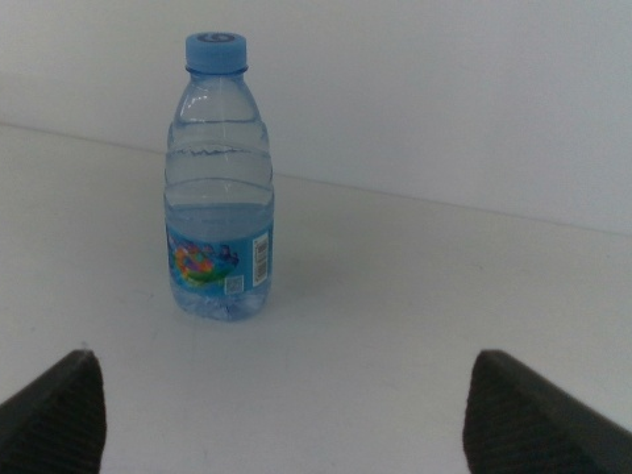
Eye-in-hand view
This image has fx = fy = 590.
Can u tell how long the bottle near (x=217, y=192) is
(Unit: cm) around 16.3 centimeters
